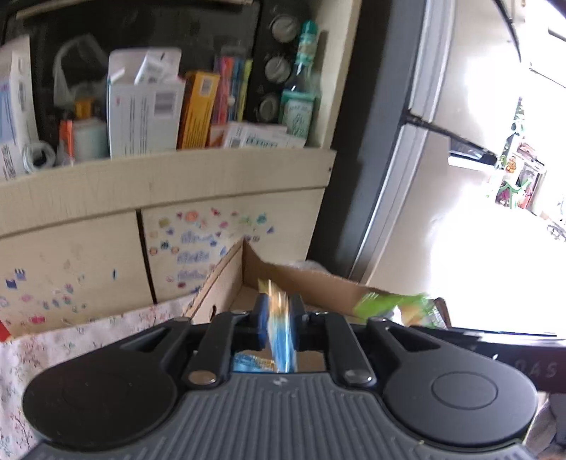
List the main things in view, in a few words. Gripper, cardboard box, shelf with items, fridge, floral cloth
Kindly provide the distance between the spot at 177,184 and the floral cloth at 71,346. 10.1 inches
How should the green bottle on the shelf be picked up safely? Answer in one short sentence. Grip it firmly around its body and lift it straight up, clear of the items beside it.
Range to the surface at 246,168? 12.1 inches
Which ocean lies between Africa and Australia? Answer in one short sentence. The Indian Ocean lies between Africa and Australia.
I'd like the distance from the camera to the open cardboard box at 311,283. 13.7 inches
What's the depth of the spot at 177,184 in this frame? 10.7 inches
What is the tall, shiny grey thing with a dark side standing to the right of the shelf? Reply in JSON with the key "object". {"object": "refrigerator"}
